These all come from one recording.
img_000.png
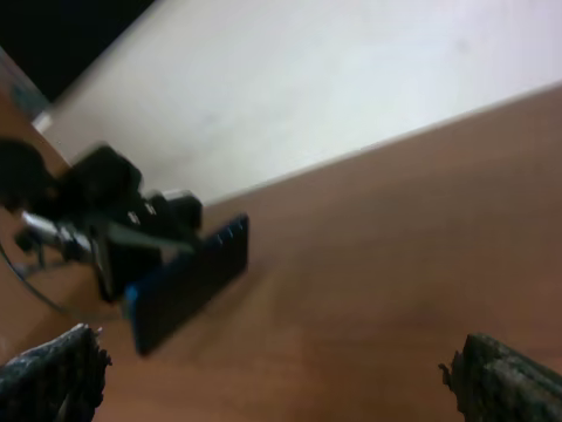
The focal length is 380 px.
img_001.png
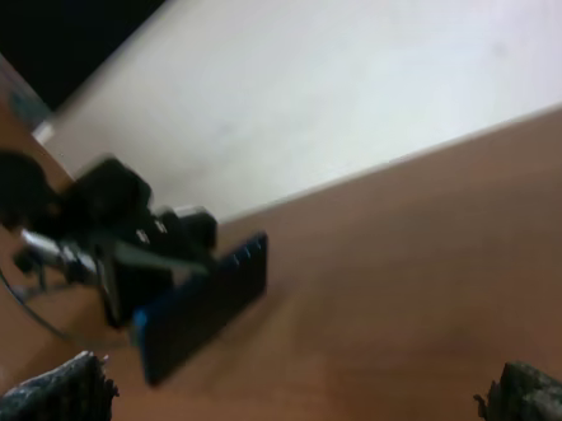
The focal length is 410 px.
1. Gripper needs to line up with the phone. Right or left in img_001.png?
left
